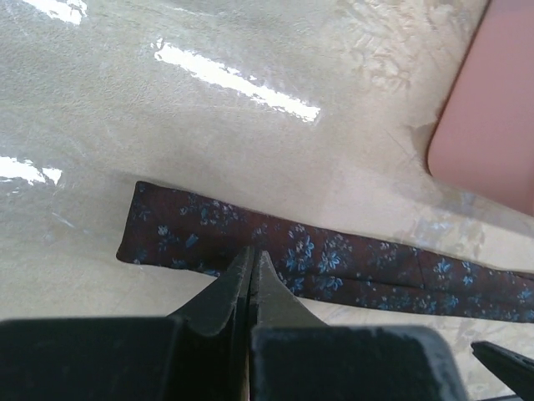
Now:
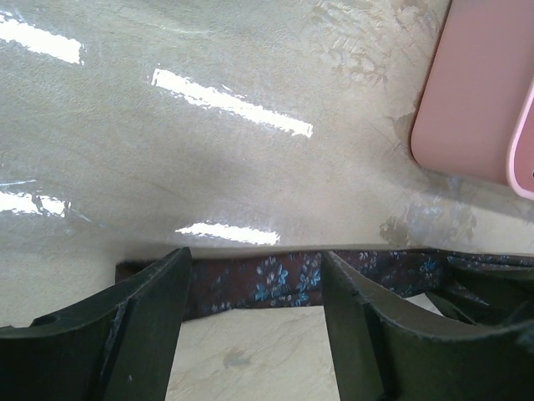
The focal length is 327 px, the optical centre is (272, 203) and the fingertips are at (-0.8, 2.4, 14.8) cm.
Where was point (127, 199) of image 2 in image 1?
[115, 204]
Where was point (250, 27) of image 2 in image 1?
[265, 18]
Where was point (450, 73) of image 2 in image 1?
[481, 84]
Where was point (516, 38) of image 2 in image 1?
out of view
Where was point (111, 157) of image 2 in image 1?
[99, 157]
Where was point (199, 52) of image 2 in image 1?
[205, 43]
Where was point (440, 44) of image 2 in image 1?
[472, 49]
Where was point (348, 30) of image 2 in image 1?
[373, 28]
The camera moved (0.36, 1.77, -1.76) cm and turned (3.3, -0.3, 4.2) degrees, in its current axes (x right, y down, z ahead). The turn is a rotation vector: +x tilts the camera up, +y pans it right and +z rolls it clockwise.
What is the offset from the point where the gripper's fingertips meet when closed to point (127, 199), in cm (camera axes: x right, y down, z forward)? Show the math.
Same point in image 1: (115, 204)
Lens distortion: small
Without the rotation = (115, 204) rotated by (-3.3, 0.3, -4.2) degrees = (118, 234)
Parallax in y = 234 - 199 = 35 px
Pixels from centre = 234 - 203 = 31 px
Depth = (focal length * move down - pixels from centre * move ahead) / parallax = (327 * 1.77 - 31 * (-1.76)) / 35 = (578.79 - (-54.56)) / 35 = 633.35 / 35 = 18.1 cm
Right of the camera = (x - centre x) * depth / focal length = (127 - 272) * 18.1 / 327 = -8.0 cm
Down from the camera = (y - centre y) * depth / focal length = (199 - 203) * 18.1 / 327 = -0.2 cm
From the fingertips = (right, down, depth) - fingertips = (-8.0, -0.2, 18.1) - (-0.8, 2.4, 14.8) = (-7.2, -2.6, 3.3) cm
If I closed now, would that point be between the fingertips? no
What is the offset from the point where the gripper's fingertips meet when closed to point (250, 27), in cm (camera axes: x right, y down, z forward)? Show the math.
Same point in image 1: (265, 18)
Lens distortion: small
Without the rotation = (265, 18) rotated by (-3.3, 0.3, -4.2) degrees = (254, 43)
Parallax in y = 43 - 27 = 16 px
Pixels from centre = 43 - 203 = -160 px
Depth = (focal length * move down - pixels from centre * move ahead) / parallax = (327 * 1.77 - (-160) * (-1.76)) / 16 = (578.79 - 281.6) / 16 = 297.19 / 16 = 18.6 cm
Right of the camera = (x - centre x) * depth / focal length = (250 - 272) * 18.6 / 327 = -1.3 cm
Down from the camera = (y - centre y) * depth / focal length = (27 - 203) * 18.6 / 327 = -10.0 cm
From the fingertips = (right, down, depth) - fingertips = (-1.3, -10.0, 18.6) - (-0.8, 2.4, 14.8) = (-0.5, -12.4, 3.8) cm
If I closed now, would that point be between the fingertips? no
